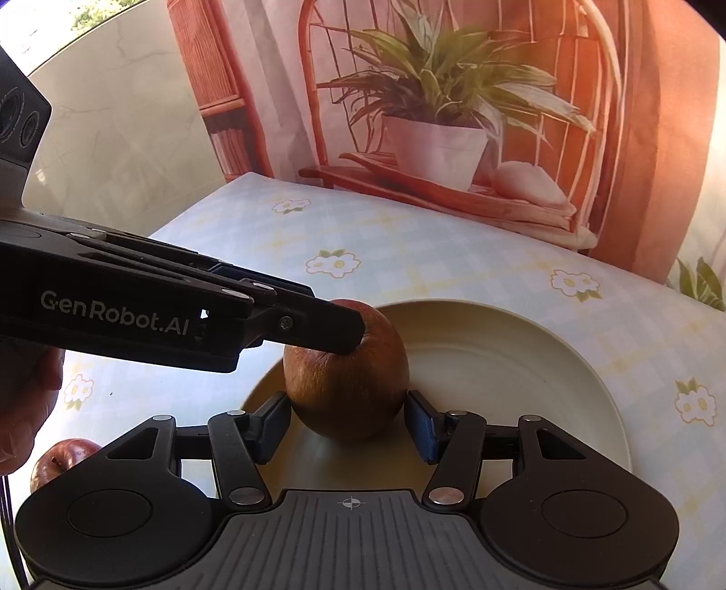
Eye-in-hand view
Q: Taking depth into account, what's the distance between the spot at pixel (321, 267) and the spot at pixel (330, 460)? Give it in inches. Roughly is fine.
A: 7 in
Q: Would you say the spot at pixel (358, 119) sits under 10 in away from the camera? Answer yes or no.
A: No
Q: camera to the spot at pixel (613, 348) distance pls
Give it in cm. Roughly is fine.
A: 17 cm
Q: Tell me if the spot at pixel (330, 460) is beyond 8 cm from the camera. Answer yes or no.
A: Yes
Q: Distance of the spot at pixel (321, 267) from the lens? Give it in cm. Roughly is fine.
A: 28 cm
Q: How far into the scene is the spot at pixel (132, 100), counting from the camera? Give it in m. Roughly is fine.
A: 0.62 m
